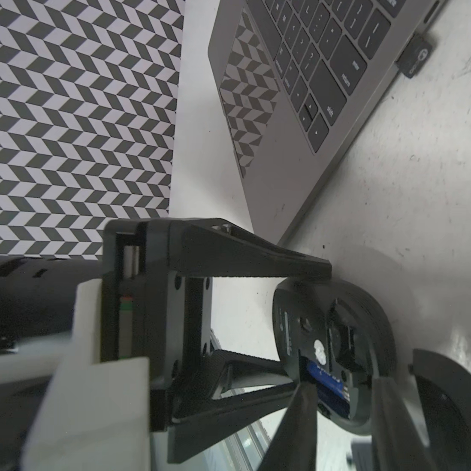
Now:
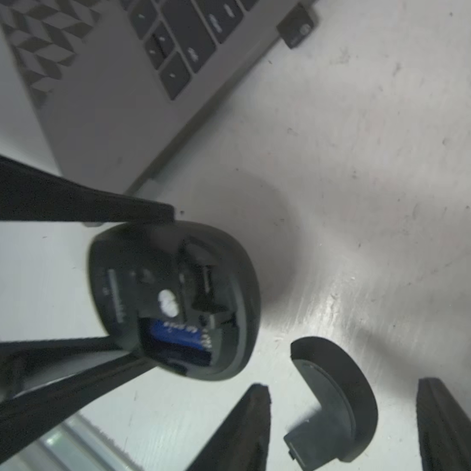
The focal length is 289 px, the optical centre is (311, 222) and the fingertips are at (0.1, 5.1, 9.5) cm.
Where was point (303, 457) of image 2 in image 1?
out of view
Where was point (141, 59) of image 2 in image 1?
[297, 127]
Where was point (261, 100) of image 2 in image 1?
[385, 134]
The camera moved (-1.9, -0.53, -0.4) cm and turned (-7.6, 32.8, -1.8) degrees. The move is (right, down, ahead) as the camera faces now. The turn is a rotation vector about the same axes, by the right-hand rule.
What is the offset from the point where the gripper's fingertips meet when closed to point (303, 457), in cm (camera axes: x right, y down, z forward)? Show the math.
Same point in image 1: out of view, so can't triangulate
Depth by eye ~ 13.1 cm
Right of the camera ~ -0.4 cm
Down from the camera ~ 9.9 cm
From the fingertips = (right, down, depth) - fingertips = (-0.4, 9.9, 13.1) - (0.1, 5.1, 9.5) = (-0.5, 4.8, 3.6) cm
If I closed now, would that point be between the fingertips? no
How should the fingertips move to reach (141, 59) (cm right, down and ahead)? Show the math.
Same point in image 1: (297, 127)
Lens distortion: small
With the camera's turn undone = (297, 127) rotated by (7.6, -32.8, 1.8) degrees = (101, 49)
Disparity in x = 101 - 141 = -40 px
Pixels from centre = 101 - 311 = -210 px
Depth = (focal length * move right - pixels from centre * move ahead) / disparity = (289 * (-1.9) - (-210) * (-0.4)) / (-40) = (-549.1 - 84) / (-40) = -633.1 / (-40) = 15.8 cm
Right of the camera ~ -9.4 cm
Down from the camera ~ -8.4 cm
From the fingertips = (right, down, depth) - fingertips = (-9.4, -8.4, 15.8) - (0.1, 5.1, 9.5) = (-9.5, -13.5, 6.3) cm
If I closed now, would that point be between the fingertips? no
